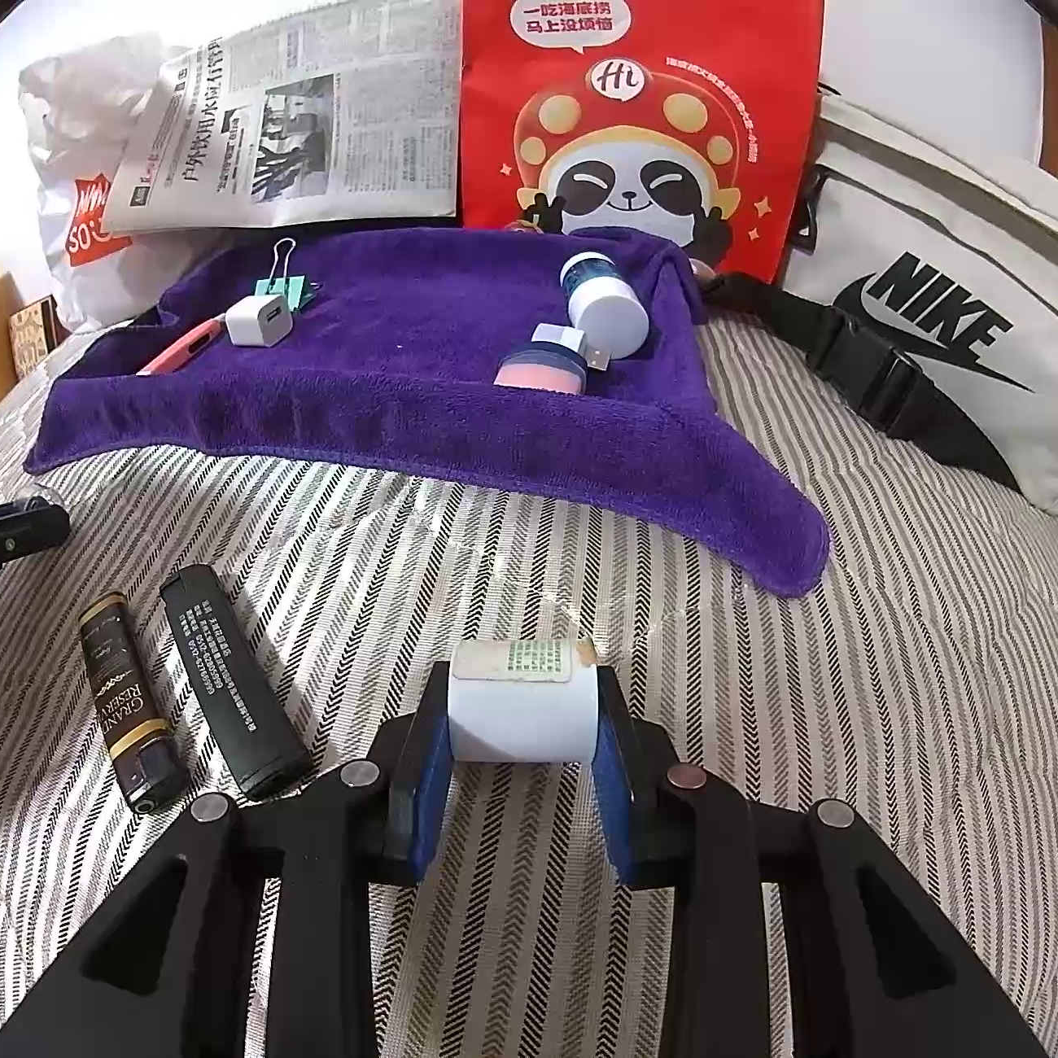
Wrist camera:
Q1. Trimming the image from the bottom edge upward, which of the white roll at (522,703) or the white cylinder at (603,303) stays visible longer?
A1. the white cylinder

Q2. If a radar at the camera scanned the scene, which of the white roll or the white cylinder at (603,303) would give the longer echo delay?
A2. the white cylinder

